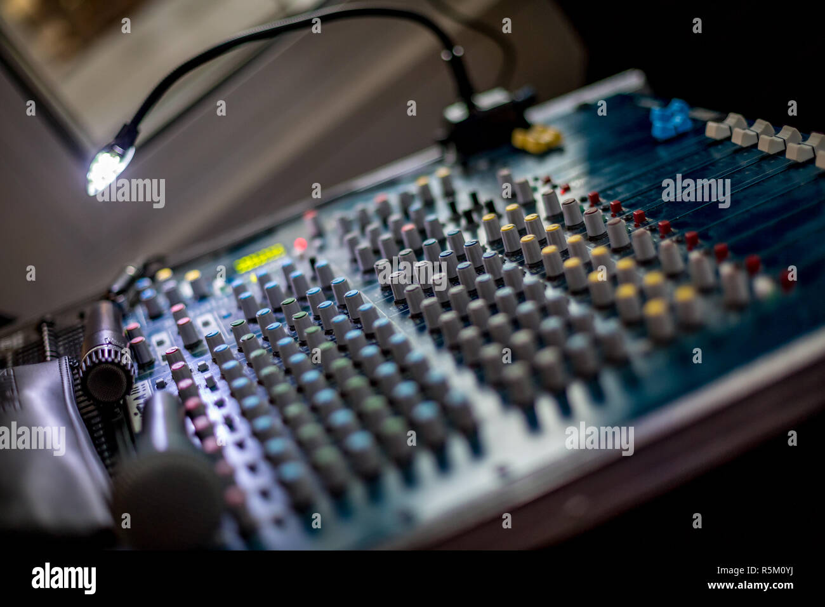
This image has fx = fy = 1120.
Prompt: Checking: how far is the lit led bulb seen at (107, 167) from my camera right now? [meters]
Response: 0.752 meters

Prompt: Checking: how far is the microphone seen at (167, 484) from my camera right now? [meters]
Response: 0.549 meters

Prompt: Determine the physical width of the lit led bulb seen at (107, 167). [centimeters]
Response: 2.0 centimeters

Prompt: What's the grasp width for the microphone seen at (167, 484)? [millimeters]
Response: 52 millimeters

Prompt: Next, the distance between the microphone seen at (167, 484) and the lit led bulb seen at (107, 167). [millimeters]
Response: 284 millimeters

